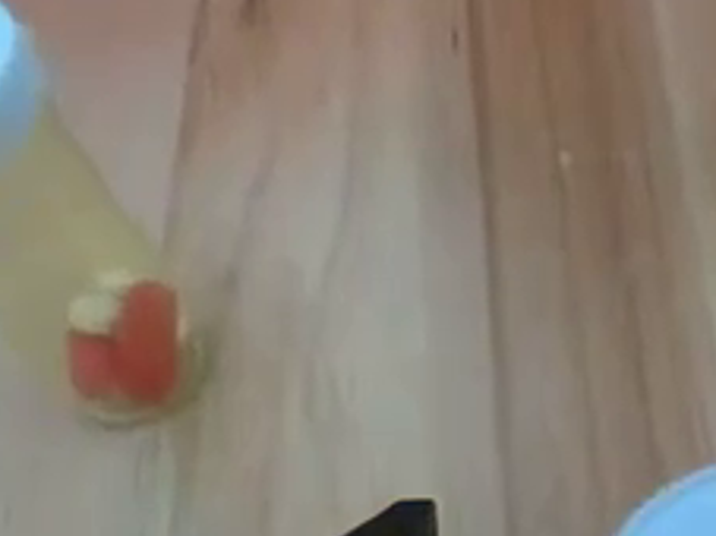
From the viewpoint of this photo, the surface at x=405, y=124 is 18.4 centimetres away.
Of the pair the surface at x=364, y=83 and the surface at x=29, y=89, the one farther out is the surface at x=364, y=83.
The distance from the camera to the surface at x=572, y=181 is 16.8 centimetres.
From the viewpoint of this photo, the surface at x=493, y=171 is 17.3 centimetres away.
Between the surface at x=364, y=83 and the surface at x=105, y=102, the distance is 4.9 centimetres.
